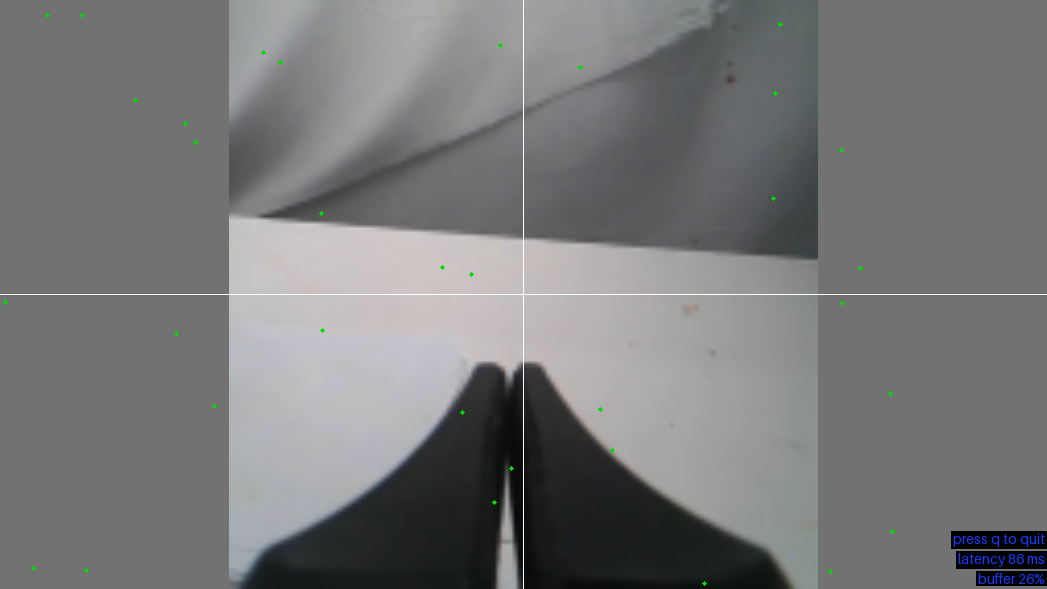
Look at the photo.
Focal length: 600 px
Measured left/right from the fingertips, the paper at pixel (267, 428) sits 6.1 in to the left.
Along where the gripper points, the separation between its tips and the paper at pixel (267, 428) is 9.9 in.
